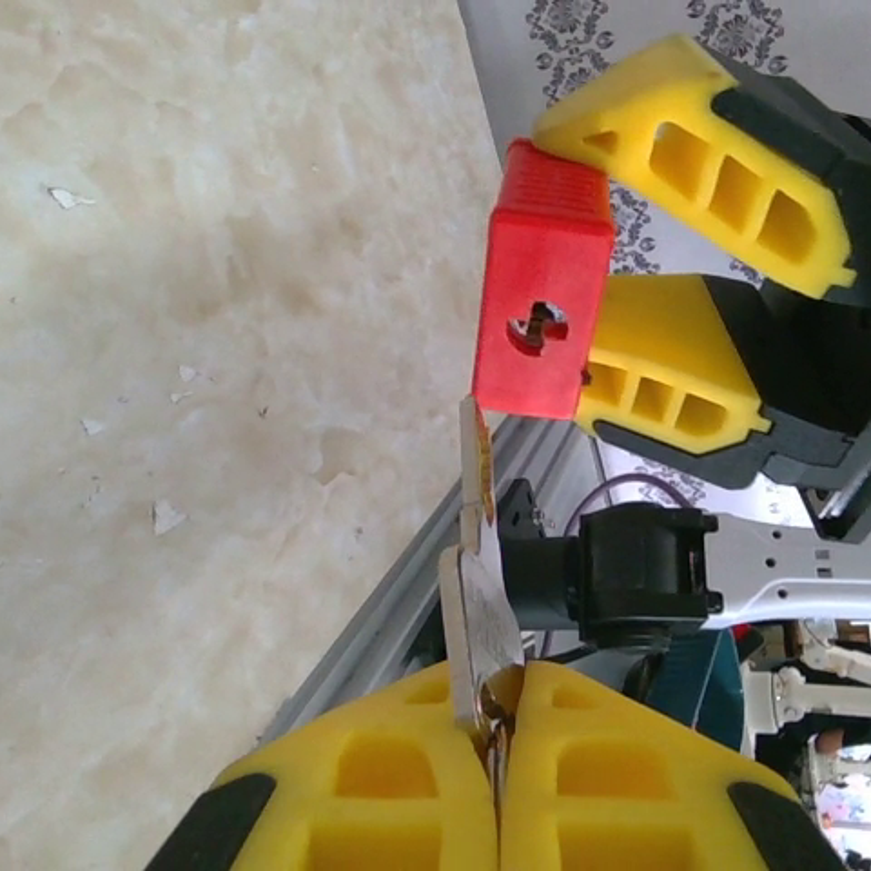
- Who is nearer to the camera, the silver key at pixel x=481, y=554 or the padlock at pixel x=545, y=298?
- Between the padlock at pixel x=545, y=298 and the silver key at pixel x=481, y=554, the nearer to the camera turns out to be the silver key.
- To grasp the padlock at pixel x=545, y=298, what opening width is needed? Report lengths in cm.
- A gripper closing on the padlock at pixel x=545, y=298 needs an opening of about 2.0 cm.
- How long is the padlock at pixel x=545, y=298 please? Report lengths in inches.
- Judging from the image, the padlock at pixel x=545, y=298 is about 1.9 in long.
